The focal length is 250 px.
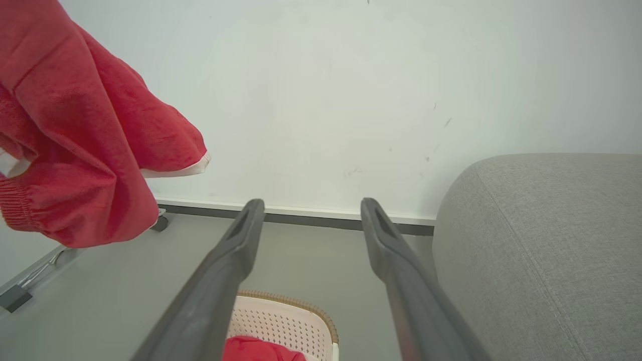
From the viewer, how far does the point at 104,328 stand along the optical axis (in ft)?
1.87

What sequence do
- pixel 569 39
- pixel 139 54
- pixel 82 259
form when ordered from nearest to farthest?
pixel 569 39 → pixel 139 54 → pixel 82 259

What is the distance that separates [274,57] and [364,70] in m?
0.21

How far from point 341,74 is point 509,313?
521mm

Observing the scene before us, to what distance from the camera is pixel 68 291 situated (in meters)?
0.67

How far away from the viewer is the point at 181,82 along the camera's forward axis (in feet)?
2.10

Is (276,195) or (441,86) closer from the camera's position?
(441,86)

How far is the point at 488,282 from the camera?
0.30 meters

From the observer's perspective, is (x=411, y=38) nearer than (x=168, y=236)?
Yes

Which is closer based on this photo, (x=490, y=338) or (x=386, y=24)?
(x=490, y=338)

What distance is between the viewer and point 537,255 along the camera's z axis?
0.26 meters

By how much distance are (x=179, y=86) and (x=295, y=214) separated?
1.604 ft

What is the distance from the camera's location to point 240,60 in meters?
0.57

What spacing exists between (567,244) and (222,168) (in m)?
0.79

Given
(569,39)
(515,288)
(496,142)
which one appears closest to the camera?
(515,288)

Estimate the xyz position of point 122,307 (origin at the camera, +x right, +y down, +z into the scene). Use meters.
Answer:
(-0.527, 0.287, 0.616)

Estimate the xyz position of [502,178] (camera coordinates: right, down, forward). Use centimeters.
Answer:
(28.3, -3.4, 36.7)

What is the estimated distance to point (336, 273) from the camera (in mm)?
651

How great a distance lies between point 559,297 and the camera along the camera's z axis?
0.22 metres

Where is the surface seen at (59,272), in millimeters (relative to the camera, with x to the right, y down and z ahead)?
(-837, 232, 722)

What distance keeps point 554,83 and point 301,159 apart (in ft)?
1.90

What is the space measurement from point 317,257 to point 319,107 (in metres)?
0.41

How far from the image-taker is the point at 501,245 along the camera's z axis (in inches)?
11.66
